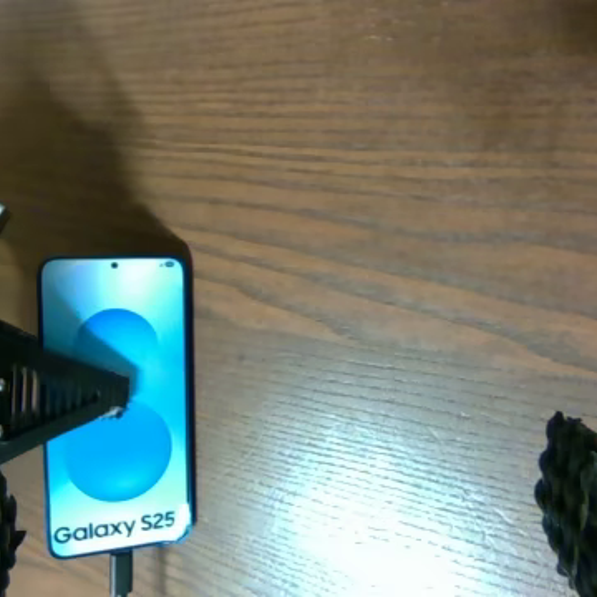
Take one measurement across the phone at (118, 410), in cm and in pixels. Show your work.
Actual span ≈ 15.4 cm
Edge pixels: (113, 257), (124, 549)
Span in pixels = √((124 − 113)² + (549 − 257)²) = 292 px
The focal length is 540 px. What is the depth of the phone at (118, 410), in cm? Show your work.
Depth = focal length × actual span ÷ span in pixels = 540 × 15.4 ÷ 292 = 28.5 cm
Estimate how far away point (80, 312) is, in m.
0.27
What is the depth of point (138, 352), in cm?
28.1
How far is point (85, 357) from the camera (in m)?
0.27
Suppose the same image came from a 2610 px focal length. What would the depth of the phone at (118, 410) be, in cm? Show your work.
Depth = focal length × actual span ÷ span in pixels = 2610 × 15.4 ÷ 292 = 137.7 cm
